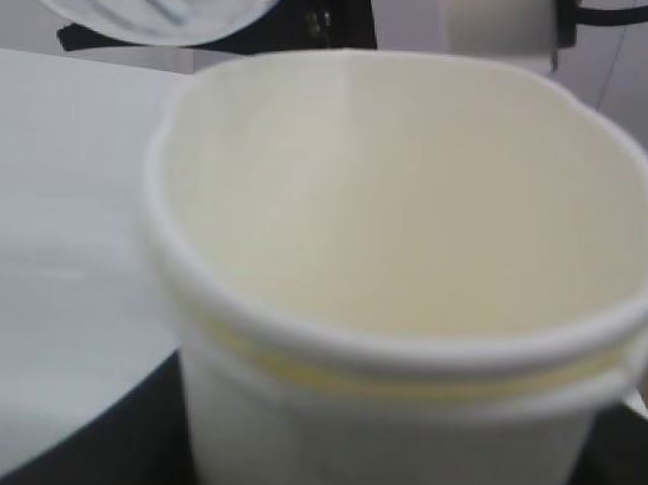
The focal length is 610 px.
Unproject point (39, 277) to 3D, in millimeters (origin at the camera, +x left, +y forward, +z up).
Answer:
(123, 276, -15)

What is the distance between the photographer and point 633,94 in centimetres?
179.0

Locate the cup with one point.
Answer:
[403, 235]

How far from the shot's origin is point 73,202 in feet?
1.08

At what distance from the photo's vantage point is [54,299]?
26.5cm

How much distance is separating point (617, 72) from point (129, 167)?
1.76 meters

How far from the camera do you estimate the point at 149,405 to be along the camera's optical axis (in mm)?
74

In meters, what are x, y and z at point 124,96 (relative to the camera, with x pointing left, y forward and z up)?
(0.148, 0.460, 0.109)

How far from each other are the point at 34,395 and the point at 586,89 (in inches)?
73.51

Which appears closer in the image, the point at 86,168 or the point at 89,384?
the point at 89,384

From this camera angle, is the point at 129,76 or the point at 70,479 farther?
the point at 129,76

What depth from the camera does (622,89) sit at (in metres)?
1.78

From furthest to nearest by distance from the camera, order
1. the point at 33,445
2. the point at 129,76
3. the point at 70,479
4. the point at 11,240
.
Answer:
the point at 129,76
the point at 11,240
the point at 33,445
the point at 70,479

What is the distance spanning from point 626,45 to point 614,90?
0.14 meters

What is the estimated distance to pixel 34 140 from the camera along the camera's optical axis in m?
0.39

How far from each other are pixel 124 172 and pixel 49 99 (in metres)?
0.12

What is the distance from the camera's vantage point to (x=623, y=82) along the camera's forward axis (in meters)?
1.77

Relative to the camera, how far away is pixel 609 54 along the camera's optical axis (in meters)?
1.72
